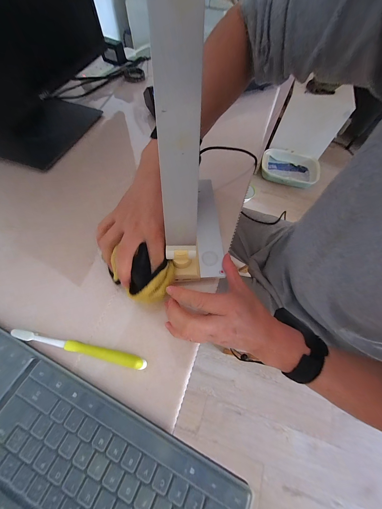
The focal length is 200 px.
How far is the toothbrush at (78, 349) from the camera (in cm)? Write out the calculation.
Opposite edges: (10, 331), (147, 364)
True span parallel to the image plane ~ 19.0 cm
Span in pixels = sqrt((147 - 10)**2 + (364 - 331)**2) = 141 px
Distance = focal length * true span / span in pixels = 200 * 19.0 / 141 = 27.0 cm
